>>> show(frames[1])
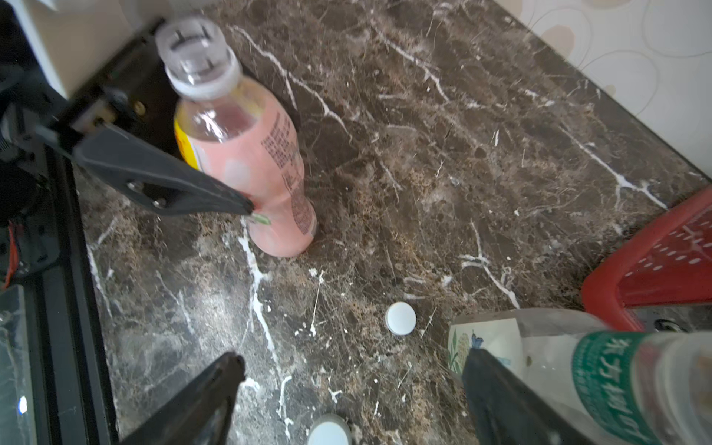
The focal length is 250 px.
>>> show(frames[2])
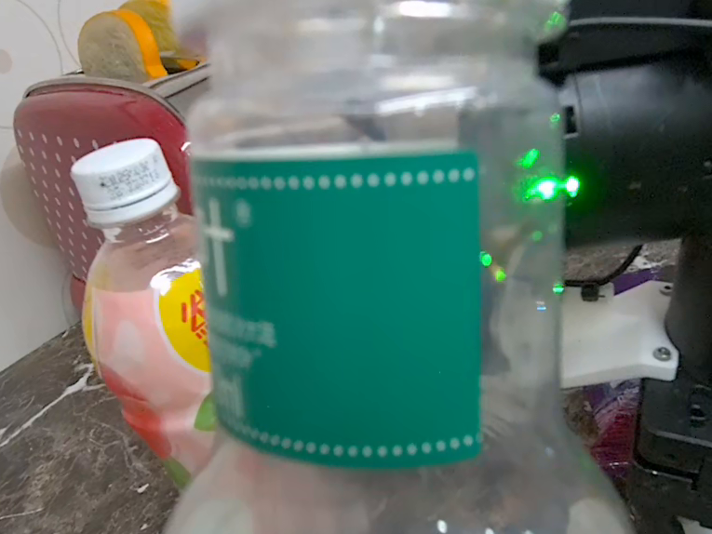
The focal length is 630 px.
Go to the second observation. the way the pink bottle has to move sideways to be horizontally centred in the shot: right.
